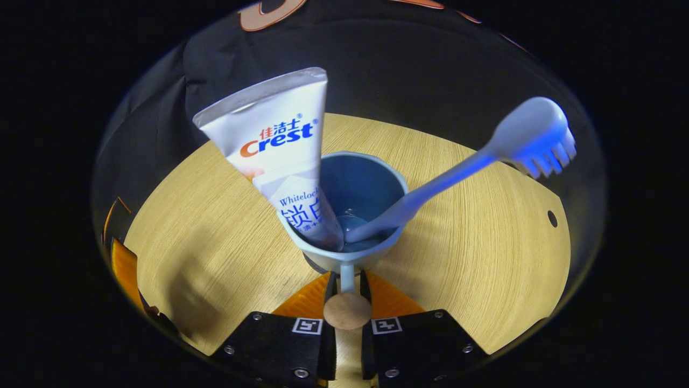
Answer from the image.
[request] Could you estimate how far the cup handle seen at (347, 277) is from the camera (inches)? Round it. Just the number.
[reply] 4
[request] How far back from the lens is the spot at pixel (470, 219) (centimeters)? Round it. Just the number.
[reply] 19
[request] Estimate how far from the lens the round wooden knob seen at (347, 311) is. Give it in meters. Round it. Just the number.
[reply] 0.07
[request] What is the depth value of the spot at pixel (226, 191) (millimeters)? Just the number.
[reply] 246
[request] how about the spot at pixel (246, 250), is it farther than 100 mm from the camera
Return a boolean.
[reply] true
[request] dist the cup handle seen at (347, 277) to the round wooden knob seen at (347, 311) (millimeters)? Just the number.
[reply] 25
